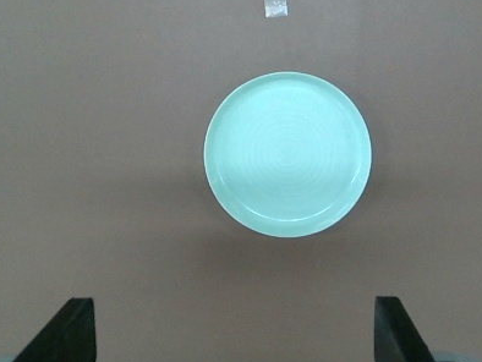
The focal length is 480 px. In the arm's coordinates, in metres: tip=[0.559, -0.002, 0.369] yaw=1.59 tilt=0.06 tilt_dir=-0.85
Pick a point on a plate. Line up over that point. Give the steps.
Plate: at (288, 141)
Going straight down, the gripper lands at: (272, 141)
Offset right in the image: about 0.017 m
Offset up in the image: about 0.000 m
Image right, in the arm's axes = (cos(yaw), sin(yaw)) = (cos(1.59), sin(1.59)) = (-0.019, 1.000)
Image up, in the arm's axes = (-sin(yaw), cos(yaw)) = (-1.000, -0.019)
Move = offset right * image right + offset up * image up = 0.017 * (-0.019, 1.000) + 0.000 * (-1.000, -0.019) = (0.000, 0.017) m
Goal = tip + move = (0.559, -0.002) + (0.000, 0.017) = (0.559, 0.015) m
Length of the move = sqrt(0.000^2 + 0.017^2) = 0.017 m
Lined up before the move (within 0.02 m)? 0.017 < 0.02, so yes
